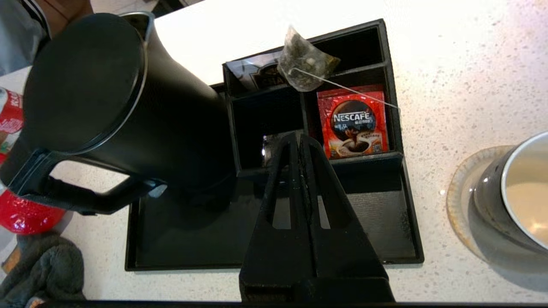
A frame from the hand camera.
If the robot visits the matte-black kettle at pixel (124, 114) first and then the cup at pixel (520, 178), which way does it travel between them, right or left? Right
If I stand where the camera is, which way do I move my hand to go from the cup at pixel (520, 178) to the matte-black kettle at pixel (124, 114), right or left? Left
